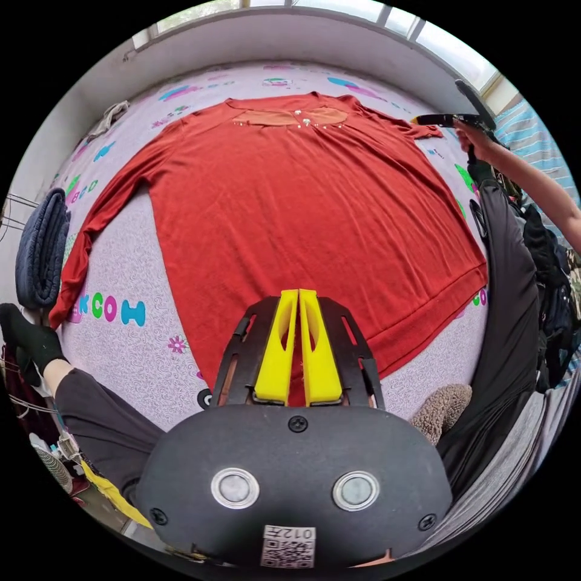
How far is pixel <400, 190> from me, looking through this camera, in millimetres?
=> About 206 mm
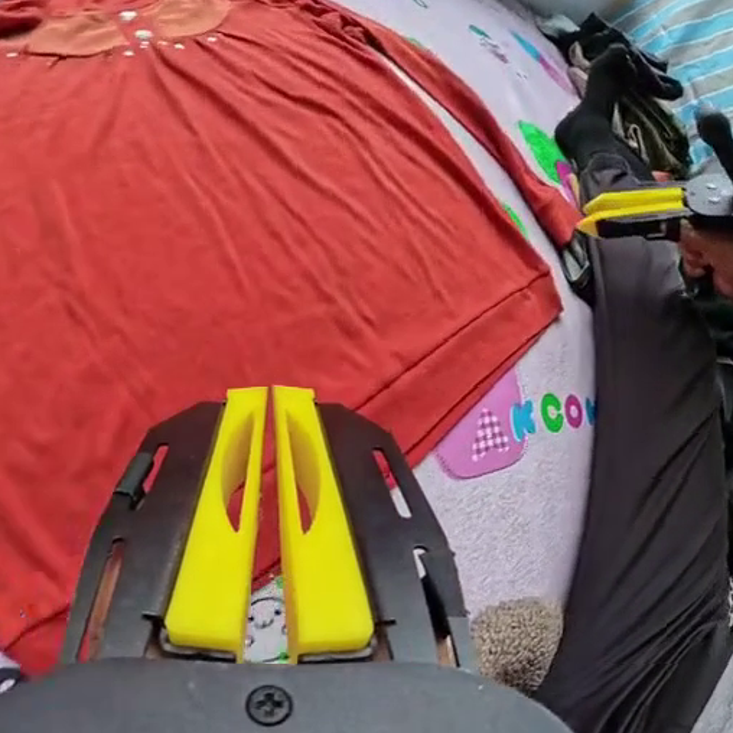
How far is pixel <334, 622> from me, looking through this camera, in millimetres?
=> About 61 mm
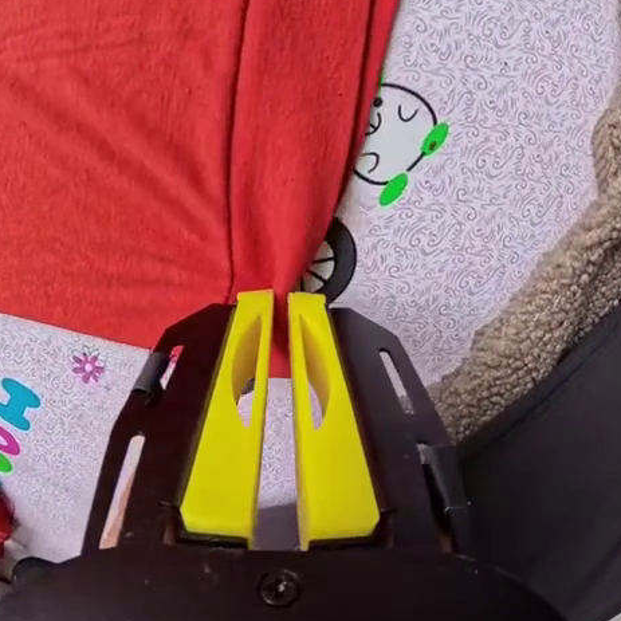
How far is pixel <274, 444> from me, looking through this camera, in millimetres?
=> About 210 mm
